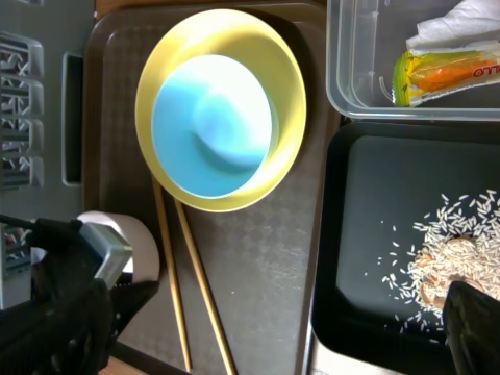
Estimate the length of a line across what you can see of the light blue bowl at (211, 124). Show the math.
Actual span ~ 12.2 cm
Edge pixels: (212, 55), (212, 198)
Span in the image = 198 - 55 = 143 px
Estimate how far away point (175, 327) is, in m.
0.385
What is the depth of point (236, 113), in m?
0.324
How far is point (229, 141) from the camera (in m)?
0.330
